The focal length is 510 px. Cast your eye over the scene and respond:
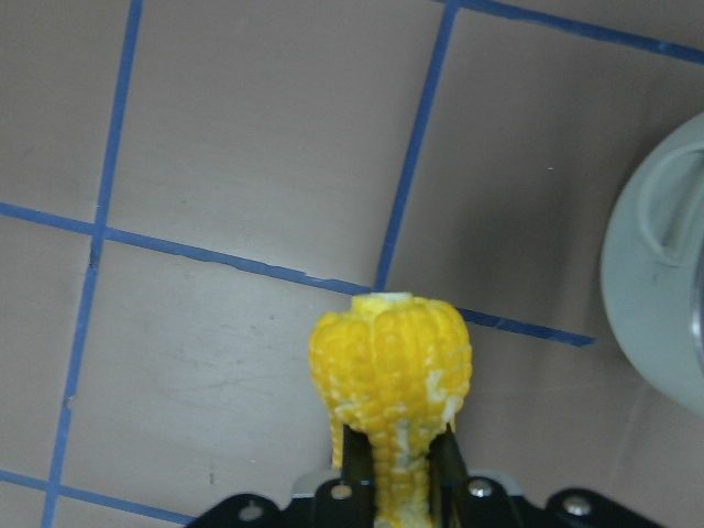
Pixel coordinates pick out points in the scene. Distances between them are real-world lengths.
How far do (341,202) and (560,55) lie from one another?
0.204 meters

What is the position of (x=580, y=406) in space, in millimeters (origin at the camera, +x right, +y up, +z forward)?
(190, -119, 431)

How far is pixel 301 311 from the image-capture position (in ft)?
1.403

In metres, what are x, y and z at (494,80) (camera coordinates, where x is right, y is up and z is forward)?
(0.109, 0.145, 0.398)

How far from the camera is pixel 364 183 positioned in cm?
41.2

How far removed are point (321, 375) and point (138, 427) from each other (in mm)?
360

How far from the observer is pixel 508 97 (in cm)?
39.9

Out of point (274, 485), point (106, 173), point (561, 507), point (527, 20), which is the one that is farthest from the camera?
point (274, 485)

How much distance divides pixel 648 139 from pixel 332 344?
1.197ft

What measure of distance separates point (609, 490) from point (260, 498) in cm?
43.3

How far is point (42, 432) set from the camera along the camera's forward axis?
450mm

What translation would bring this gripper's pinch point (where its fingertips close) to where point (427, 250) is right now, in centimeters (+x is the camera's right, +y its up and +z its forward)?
(4.7, 7.0, 25.7)

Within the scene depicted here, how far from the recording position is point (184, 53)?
1.320 ft

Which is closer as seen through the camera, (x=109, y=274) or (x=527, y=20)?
(x=527, y=20)

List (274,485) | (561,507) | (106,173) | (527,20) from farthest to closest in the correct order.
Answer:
(274,485) > (106,173) > (527,20) > (561,507)

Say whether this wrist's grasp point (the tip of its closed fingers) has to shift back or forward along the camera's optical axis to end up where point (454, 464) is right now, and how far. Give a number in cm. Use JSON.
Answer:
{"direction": "back", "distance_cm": 2.9}

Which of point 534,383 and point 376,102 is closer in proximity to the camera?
point 376,102

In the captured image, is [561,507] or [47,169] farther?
[47,169]

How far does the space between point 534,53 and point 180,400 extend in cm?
40.6

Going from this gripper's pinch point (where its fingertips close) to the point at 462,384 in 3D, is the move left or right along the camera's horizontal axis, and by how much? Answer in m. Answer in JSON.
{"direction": "right", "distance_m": 0.020}

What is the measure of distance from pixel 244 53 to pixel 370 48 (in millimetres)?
99

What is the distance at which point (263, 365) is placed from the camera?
0.435m

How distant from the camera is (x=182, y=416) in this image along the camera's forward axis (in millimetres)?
443

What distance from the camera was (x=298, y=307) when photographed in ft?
1.401

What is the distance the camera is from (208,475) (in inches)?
17.72

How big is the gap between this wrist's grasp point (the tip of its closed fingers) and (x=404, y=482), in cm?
1.6

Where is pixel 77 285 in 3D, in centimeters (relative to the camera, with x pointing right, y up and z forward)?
(-23.5, -1.6, 43.1)
